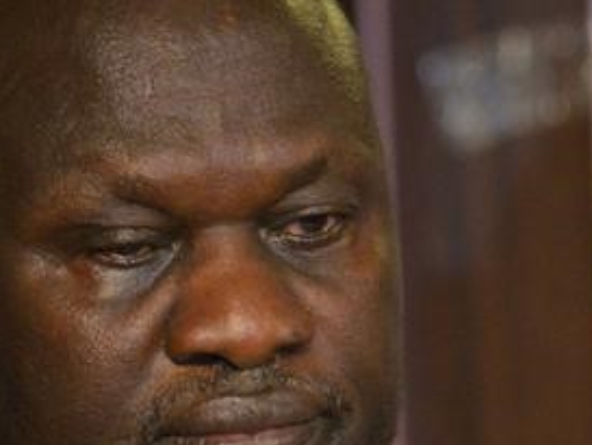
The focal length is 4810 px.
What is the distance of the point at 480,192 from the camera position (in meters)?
7.61

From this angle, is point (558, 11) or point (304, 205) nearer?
point (304, 205)

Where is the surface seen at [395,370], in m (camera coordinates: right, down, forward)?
(0.07, 0.11, 3.47)

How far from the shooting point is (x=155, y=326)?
10.8ft

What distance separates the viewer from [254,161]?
3.29m

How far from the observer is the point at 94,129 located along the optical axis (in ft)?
10.8

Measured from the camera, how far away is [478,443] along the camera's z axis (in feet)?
25.0

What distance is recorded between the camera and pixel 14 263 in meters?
3.40

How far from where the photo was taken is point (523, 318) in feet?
25.1

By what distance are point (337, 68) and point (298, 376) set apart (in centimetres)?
27

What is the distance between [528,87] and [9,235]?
167 inches

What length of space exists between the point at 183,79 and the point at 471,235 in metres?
4.33

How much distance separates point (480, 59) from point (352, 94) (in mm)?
4098

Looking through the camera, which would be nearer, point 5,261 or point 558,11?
point 5,261

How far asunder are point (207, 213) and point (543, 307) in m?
4.44

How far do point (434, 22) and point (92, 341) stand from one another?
4.25 m

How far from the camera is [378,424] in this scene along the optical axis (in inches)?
134

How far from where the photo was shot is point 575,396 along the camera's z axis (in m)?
7.73

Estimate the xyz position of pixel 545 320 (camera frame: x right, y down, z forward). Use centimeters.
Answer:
(40, 16, 768)

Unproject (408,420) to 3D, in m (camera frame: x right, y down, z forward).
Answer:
(0.18, 0.31, 7.59)
